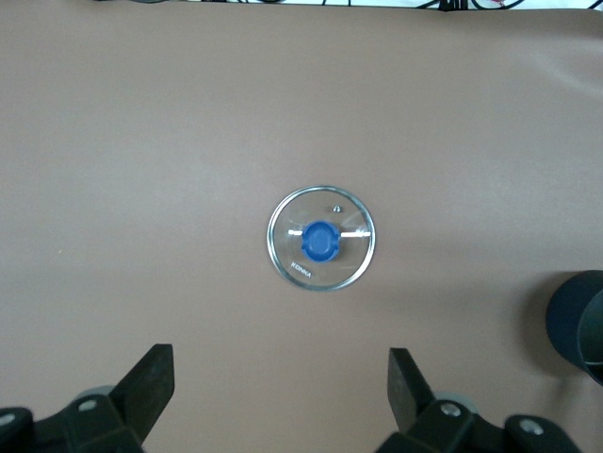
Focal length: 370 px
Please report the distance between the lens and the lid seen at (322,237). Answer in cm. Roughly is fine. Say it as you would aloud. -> Fifty-four centimetres
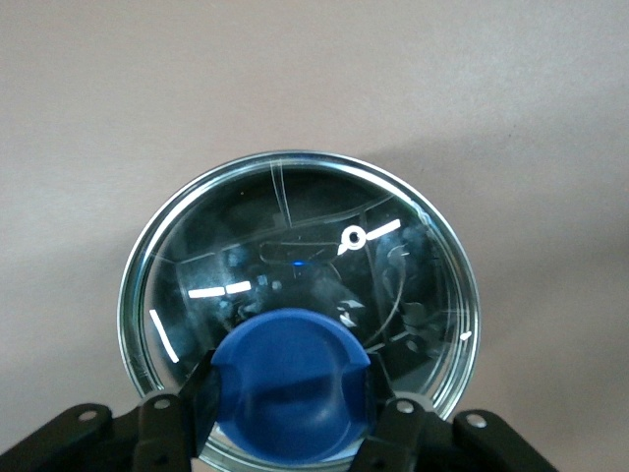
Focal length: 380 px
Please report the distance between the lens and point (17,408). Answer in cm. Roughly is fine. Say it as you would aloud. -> Thirty-one centimetres
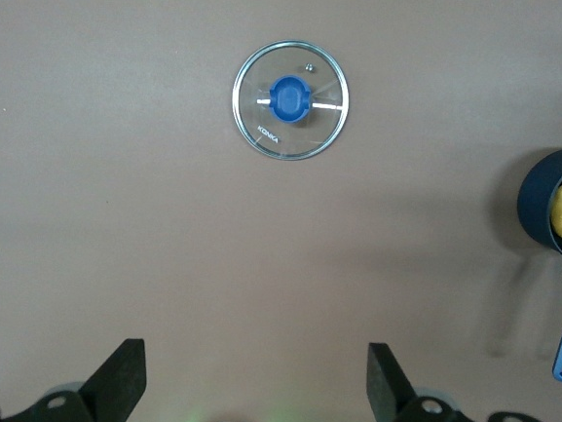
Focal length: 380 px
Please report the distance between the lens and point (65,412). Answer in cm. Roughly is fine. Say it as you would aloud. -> Ten centimetres
